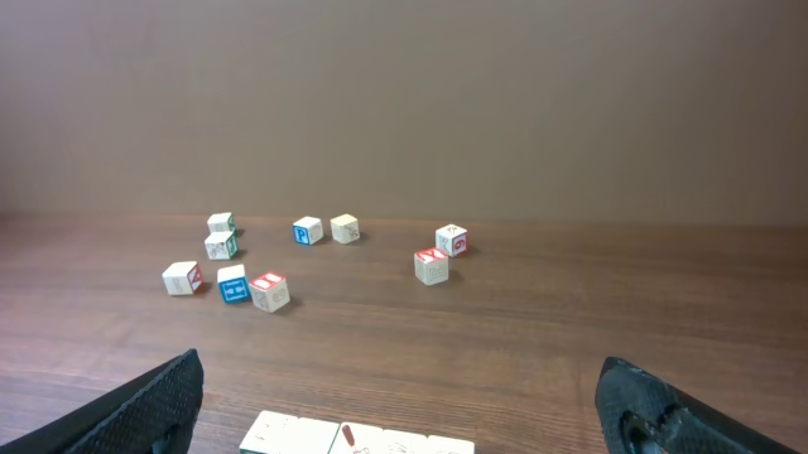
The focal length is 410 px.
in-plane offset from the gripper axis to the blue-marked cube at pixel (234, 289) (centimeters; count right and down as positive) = [-19.1, 18.8]
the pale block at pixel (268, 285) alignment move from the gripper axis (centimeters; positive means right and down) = [-14.4, 17.0]
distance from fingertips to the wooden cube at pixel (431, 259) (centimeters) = 37.7
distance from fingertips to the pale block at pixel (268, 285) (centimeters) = 37.4
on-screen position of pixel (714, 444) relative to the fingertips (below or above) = below
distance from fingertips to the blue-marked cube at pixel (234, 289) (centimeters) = 41.6
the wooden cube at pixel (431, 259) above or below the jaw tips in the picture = above
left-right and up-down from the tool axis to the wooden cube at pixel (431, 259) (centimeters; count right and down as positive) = [3.3, 15.9]
